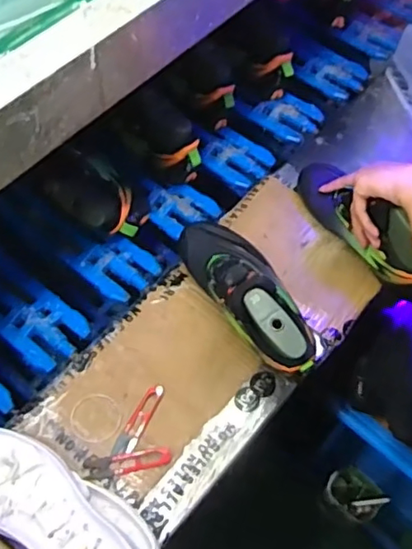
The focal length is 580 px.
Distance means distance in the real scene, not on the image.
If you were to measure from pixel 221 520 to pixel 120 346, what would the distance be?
78.4cm

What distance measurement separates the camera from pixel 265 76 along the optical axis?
3.252 ft

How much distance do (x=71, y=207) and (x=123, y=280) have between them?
0.127m

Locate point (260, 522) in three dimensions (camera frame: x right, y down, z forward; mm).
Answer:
(129, 583, 1323)

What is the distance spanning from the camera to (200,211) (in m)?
0.923

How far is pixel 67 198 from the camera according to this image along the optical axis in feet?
2.727

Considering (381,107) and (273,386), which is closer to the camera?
(273,386)

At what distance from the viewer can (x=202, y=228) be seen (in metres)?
0.801

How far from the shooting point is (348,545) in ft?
4.102

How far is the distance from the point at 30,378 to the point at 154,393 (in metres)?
0.366

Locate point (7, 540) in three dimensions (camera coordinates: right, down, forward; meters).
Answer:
(-0.211, 0.283, 0.606)

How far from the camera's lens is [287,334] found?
0.640 metres

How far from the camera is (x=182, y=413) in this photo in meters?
0.715

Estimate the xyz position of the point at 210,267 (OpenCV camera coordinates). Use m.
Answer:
(0.006, -0.009, 0.756)

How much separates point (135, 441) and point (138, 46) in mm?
444

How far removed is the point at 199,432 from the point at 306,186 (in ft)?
1.307

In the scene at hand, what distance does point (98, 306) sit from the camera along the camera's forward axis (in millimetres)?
1049

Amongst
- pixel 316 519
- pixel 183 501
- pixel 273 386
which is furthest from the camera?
pixel 316 519

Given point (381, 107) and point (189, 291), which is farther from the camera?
point (381, 107)

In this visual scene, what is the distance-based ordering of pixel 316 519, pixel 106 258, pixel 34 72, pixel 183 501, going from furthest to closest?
pixel 316 519 → pixel 106 258 → pixel 183 501 → pixel 34 72

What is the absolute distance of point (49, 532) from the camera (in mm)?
598

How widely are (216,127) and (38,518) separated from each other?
67.8cm

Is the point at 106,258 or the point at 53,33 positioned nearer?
the point at 53,33
